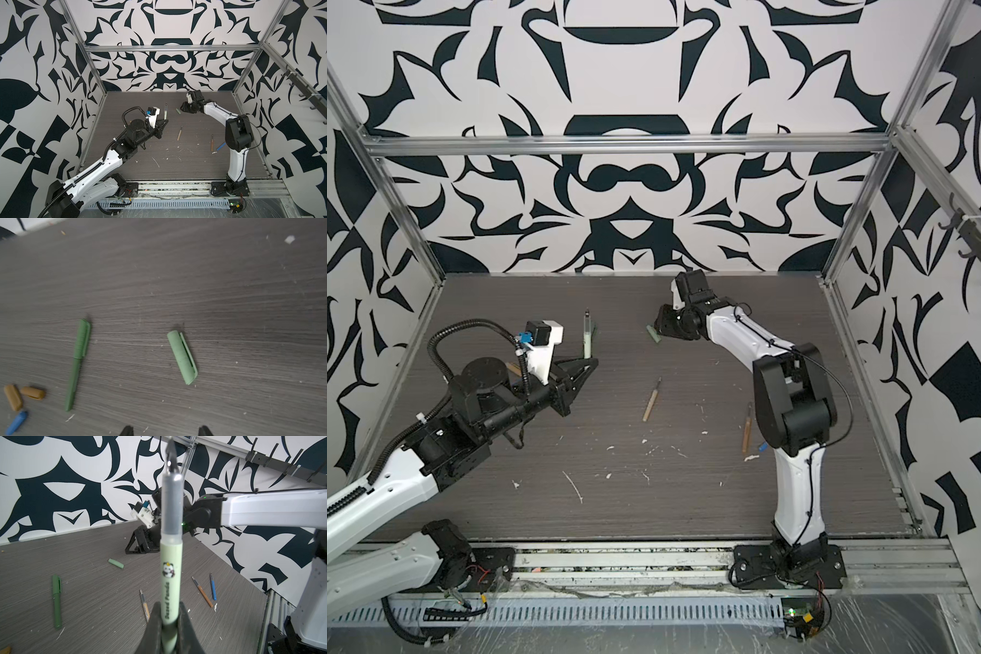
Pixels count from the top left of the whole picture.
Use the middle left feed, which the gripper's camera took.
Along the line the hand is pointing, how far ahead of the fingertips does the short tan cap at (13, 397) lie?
~17.8cm
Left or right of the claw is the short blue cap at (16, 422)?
left
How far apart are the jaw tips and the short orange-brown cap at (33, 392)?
~30.9cm
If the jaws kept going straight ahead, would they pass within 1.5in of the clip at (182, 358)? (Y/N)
Y
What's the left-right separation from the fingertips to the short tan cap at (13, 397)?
29.7cm to the left
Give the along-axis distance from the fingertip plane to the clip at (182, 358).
~9.2cm
